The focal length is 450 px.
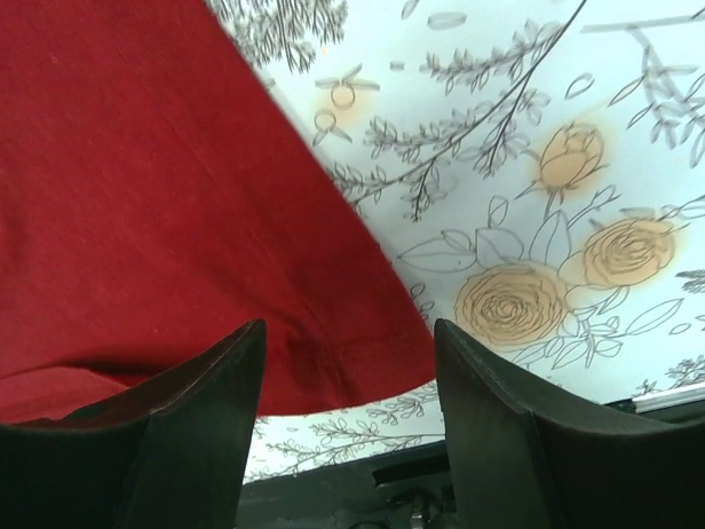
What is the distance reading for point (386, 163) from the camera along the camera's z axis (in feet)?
0.447

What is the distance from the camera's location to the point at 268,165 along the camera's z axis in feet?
0.458

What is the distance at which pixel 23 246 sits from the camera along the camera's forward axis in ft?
0.563

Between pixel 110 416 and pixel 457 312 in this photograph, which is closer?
pixel 110 416

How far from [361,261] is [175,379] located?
0.256ft

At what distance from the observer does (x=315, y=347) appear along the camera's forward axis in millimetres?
181

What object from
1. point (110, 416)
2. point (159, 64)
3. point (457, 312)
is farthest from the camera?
point (457, 312)

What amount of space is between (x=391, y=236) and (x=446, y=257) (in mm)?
20

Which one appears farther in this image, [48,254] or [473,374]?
[48,254]

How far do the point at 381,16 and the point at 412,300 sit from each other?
3.60 inches

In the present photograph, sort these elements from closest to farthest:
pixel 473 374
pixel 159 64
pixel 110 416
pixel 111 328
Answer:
pixel 110 416 < pixel 473 374 < pixel 159 64 < pixel 111 328

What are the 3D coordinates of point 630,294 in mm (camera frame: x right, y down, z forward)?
(94, 10, 150)

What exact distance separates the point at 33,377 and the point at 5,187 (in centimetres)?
11.0

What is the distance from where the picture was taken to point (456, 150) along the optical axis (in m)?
0.131

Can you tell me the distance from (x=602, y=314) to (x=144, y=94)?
165 mm

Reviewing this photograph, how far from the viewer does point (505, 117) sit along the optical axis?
124 mm

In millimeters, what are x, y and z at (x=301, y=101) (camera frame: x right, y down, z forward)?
(-15, -47, 129)

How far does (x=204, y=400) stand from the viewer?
0.087 metres

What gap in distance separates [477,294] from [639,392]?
81 millimetres

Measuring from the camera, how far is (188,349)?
0.624 feet

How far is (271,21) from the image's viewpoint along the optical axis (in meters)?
0.118

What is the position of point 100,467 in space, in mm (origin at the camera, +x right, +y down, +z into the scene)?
(-30, 24, 52)

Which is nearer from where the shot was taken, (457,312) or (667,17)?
(667,17)
